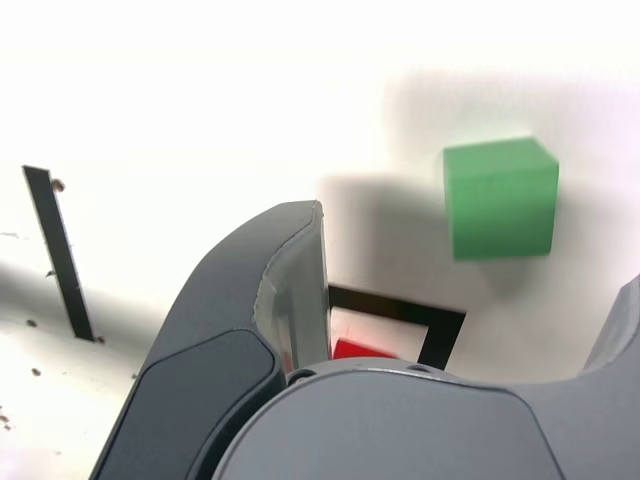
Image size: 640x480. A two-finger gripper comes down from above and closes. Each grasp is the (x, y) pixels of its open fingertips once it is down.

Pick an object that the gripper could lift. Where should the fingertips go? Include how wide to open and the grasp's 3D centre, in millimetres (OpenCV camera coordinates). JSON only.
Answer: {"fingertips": [[421, 196], [564, 184]], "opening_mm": 64, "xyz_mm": [82, -24, 185]}

